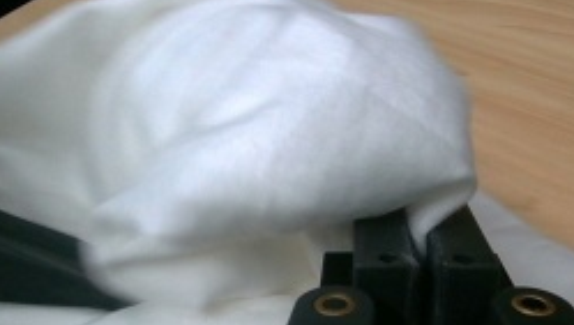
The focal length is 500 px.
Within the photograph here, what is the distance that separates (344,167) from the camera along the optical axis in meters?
0.090

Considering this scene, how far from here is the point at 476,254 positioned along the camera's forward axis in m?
0.075

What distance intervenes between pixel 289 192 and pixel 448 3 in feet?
0.902

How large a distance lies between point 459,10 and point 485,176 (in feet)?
0.458

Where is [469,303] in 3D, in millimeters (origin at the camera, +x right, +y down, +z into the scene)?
(27, 21, 71)

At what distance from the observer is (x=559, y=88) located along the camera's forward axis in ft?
0.792

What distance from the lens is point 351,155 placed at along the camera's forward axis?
0.295ft

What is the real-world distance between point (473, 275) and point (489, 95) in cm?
20.4

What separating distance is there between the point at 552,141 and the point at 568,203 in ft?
0.120

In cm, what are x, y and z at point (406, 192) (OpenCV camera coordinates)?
(2.3, 0.6, 9.2)

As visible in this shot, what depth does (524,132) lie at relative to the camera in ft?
0.750

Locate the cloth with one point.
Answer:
[270, 77]

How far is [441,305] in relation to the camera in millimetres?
73

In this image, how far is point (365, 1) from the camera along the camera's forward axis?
34.9 cm

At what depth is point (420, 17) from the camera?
0.318m
